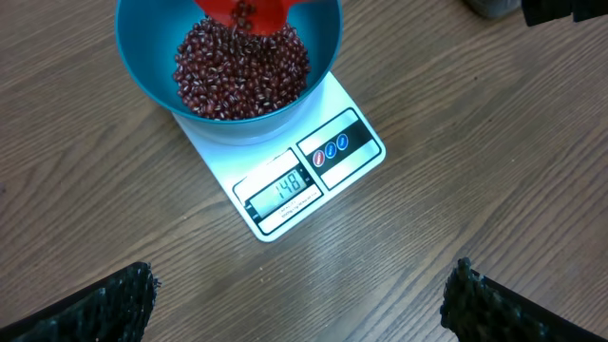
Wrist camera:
Operator: Is the scale located at (351, 162) right of the gripper or left of it?
Robot: right
Operator: Along the gripper's pointing direction, how far is the fingertip plane from the scale located at (351, 162) in centimetres? Just the number.
Robot: 20.6
